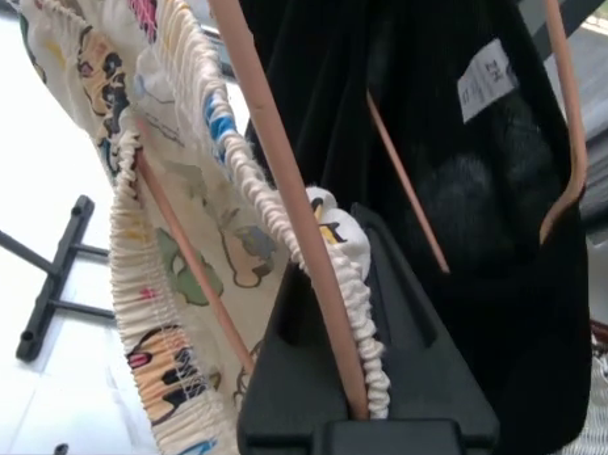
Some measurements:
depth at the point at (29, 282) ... 1006 mm
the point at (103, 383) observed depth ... 970 mm
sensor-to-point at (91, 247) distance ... 1024 mm
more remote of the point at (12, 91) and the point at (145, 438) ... the point at (12, 91)
